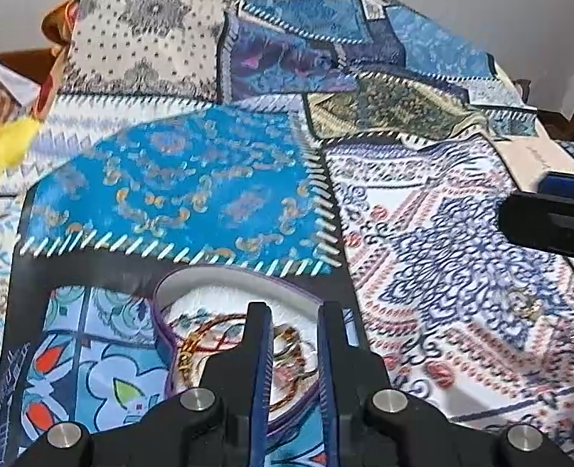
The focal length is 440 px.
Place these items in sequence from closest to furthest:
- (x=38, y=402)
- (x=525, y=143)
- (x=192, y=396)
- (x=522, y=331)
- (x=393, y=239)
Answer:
(x=192, y=396) → (x=38, y=402) → (x=522, y=331) → (x=393, y=239) → (x=525, y=143)

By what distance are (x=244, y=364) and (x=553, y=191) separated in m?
0.13

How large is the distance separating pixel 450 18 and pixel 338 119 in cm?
143.0

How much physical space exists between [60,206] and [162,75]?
0.32 m

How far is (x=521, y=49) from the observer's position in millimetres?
1694

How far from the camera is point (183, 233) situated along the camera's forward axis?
0.28 m

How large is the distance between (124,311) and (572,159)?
1.654 feet

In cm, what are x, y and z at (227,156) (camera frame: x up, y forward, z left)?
(6.4, 36.2, 5.0)

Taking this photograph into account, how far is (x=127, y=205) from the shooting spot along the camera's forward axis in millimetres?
280

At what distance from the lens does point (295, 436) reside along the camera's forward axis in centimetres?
20.3

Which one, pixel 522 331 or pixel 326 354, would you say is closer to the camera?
pixel 326 354

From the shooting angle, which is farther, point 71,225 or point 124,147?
point 124,147

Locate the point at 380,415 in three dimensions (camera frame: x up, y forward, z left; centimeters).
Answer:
(-3.4, 7.6, -1.7)

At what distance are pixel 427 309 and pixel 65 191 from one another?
0.25 meters

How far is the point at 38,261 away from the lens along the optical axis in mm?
247

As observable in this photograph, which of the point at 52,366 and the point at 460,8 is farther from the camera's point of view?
the point at 460,8

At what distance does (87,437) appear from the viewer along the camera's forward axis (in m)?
0.07

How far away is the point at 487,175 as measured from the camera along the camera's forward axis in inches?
12.86

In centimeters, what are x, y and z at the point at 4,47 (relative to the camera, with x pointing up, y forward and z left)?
(64.2, 121.8, 101.7)

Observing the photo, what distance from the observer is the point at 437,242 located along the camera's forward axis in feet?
0.95

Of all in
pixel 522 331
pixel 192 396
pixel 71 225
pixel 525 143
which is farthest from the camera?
pixel 525 143

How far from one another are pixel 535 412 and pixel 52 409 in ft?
0.80

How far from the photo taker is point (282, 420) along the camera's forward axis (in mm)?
181
